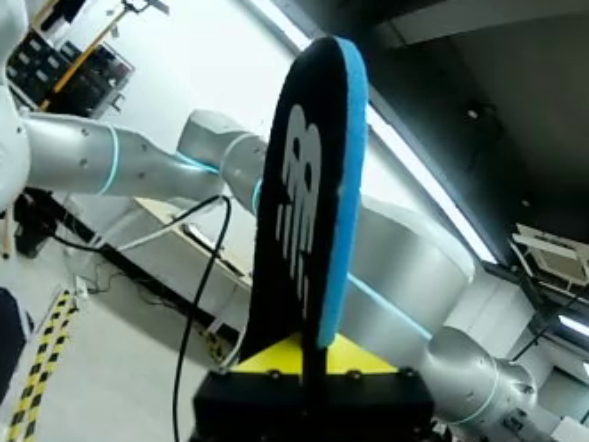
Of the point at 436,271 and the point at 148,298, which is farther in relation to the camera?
the point at 148,298

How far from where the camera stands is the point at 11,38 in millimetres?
202

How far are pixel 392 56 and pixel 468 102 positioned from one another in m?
0.905

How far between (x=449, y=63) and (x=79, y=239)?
3602 mm

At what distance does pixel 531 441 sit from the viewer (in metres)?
0.400

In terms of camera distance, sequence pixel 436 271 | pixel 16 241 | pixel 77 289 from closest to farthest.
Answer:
pixel 436 271, pixel 16 241, pixel 77 289

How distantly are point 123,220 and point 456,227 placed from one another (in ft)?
11.270

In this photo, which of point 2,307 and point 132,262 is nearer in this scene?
point 2,307

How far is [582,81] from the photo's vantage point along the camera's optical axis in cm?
192.1

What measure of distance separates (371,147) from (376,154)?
9.1cm

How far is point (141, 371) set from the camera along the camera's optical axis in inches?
79.66

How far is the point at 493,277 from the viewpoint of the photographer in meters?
4.347

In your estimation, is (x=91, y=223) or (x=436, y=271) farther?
(x=91, y=223)

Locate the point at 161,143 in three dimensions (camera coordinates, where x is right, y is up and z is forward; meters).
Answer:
(-1.089, 0.617, 2.872)

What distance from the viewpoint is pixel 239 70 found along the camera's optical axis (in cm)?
294.7

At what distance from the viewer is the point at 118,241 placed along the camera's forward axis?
2909mm

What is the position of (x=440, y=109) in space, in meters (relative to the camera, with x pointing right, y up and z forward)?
(1.380, 1.048, 3.260)

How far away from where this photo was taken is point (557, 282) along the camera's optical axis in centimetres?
344.2

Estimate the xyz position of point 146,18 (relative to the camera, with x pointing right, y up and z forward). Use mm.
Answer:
(-1234, 1631, 2585)

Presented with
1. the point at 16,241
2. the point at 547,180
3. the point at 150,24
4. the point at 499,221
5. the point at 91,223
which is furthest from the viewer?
the point at 499,221

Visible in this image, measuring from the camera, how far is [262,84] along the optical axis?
3.033m

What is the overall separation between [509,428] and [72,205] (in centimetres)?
321.0

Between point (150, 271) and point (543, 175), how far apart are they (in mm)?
3851
